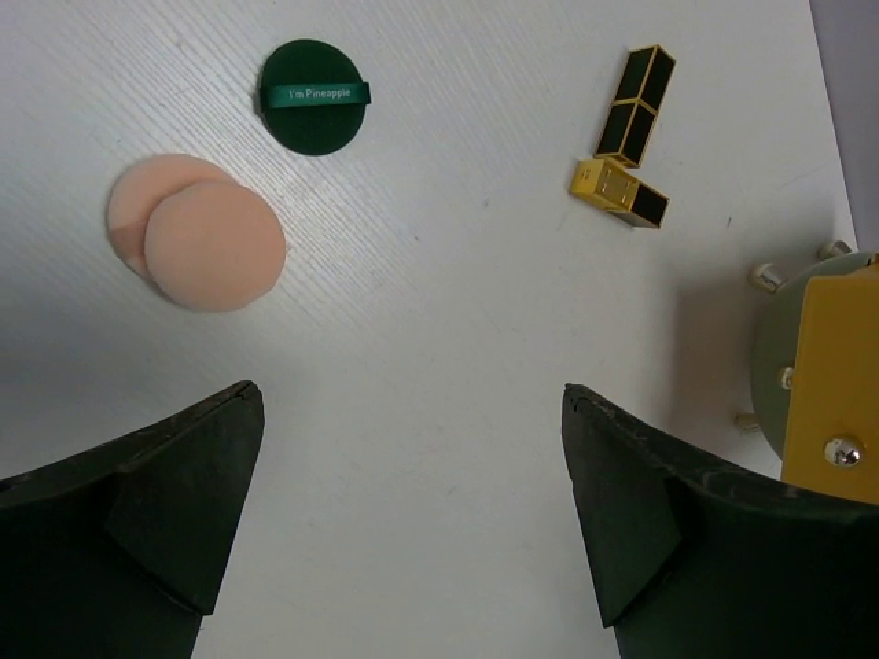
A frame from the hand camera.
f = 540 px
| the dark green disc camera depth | 26 centimeters |
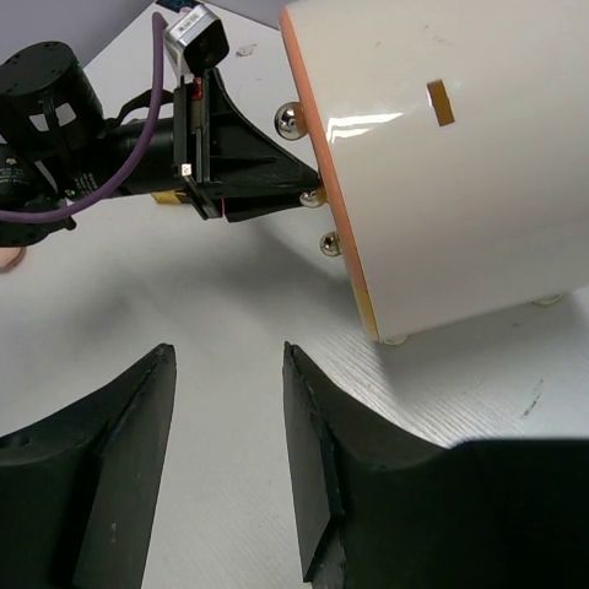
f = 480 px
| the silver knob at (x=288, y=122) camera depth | 29 centimeters |
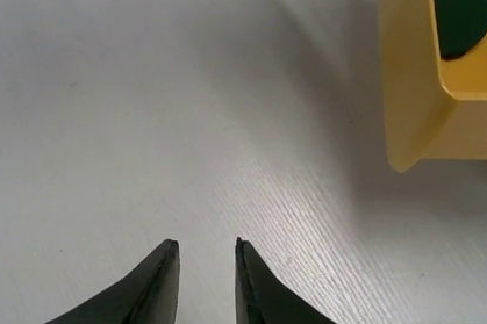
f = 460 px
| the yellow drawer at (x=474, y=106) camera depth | 18 centimeters |
